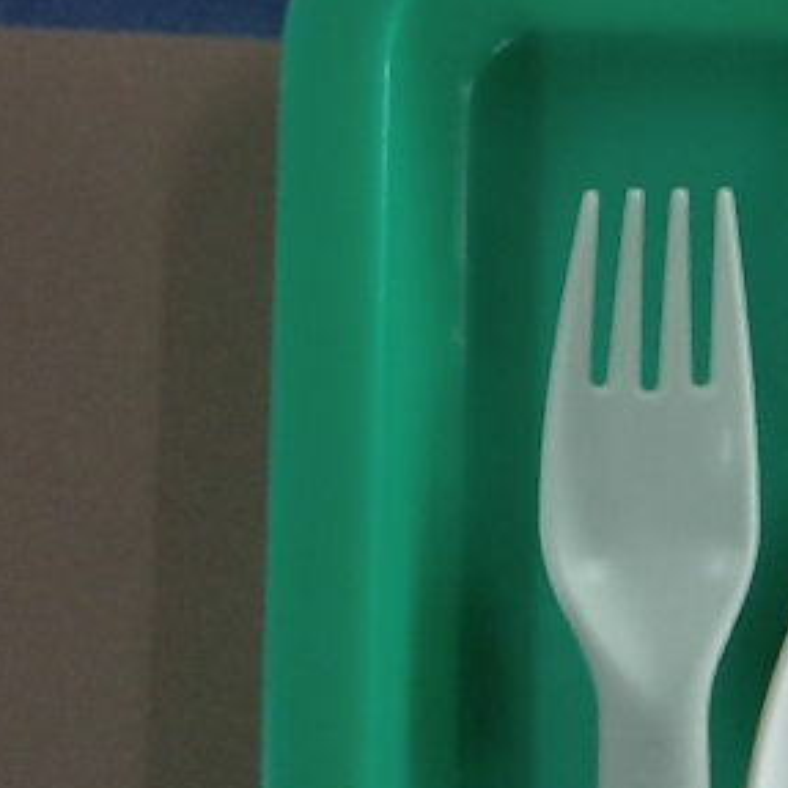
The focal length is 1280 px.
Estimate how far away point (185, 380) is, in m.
0.191
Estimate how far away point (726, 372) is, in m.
0.176
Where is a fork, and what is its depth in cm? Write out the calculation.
Location: (646, 465)
Opposite edges: (545, 553), (753, 553)
Apparent span = 753 − 545 = 208 px
Actual span ≈ 2.6 cm
Distance = focal length × actual span ÷ apparent span = 1280 × 2.6 ÷ 208 = 16.0 cm
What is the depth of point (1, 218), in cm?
19.1
